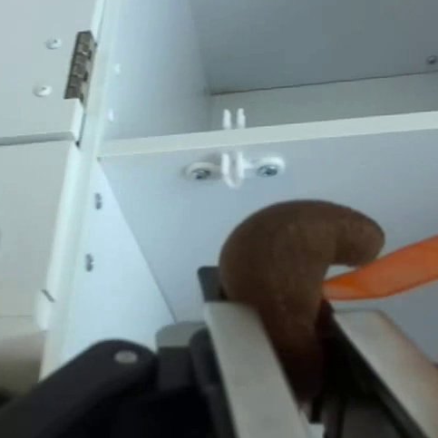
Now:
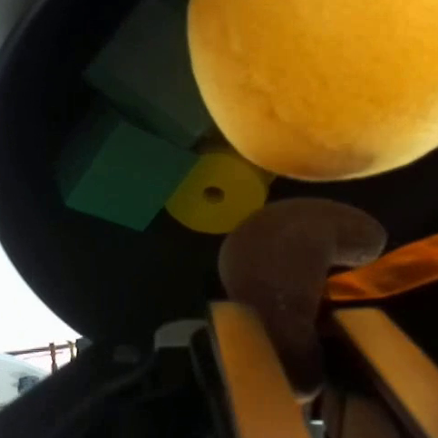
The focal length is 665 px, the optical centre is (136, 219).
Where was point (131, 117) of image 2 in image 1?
out of view
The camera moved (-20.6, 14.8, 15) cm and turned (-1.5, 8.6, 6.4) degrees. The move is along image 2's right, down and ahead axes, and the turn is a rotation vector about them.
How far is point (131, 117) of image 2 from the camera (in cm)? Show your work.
Same point in image 1: out of view, so can't triangulate
Estimated depth ≈ 19.6 cm
